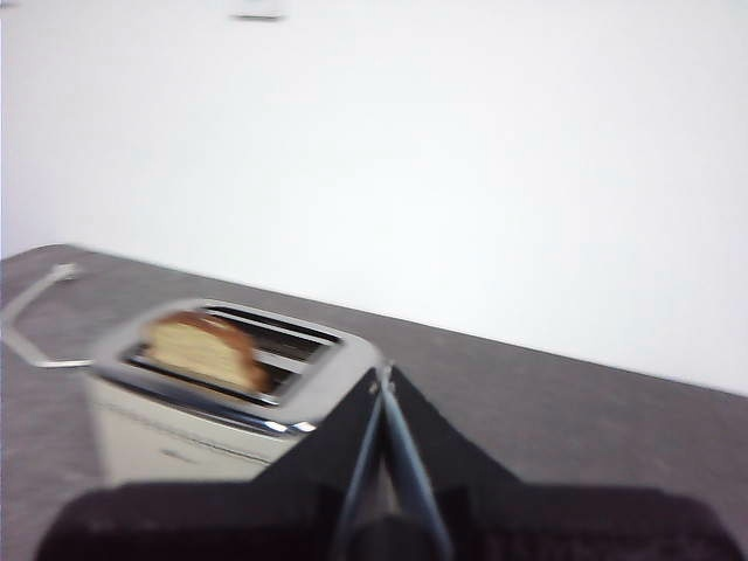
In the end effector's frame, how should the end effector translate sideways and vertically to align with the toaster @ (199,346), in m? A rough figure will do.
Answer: Left: 0.15 m, down: 0.13 m
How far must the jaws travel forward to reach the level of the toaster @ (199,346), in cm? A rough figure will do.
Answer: ~27 cm
